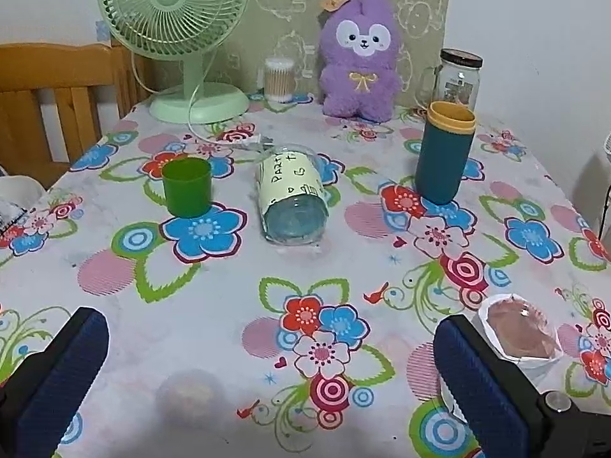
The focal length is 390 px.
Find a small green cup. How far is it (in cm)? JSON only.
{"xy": [186, 187], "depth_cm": 38.3}
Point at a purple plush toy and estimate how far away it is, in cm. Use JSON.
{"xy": [360, 61], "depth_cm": 60.1}
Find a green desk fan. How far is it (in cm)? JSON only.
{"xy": [175, 10], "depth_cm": 47.7}
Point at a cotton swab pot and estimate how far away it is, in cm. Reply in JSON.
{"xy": [279, 80], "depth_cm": 68.9}
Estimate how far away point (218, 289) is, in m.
0.32
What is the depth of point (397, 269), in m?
0.34
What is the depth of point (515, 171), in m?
0.52
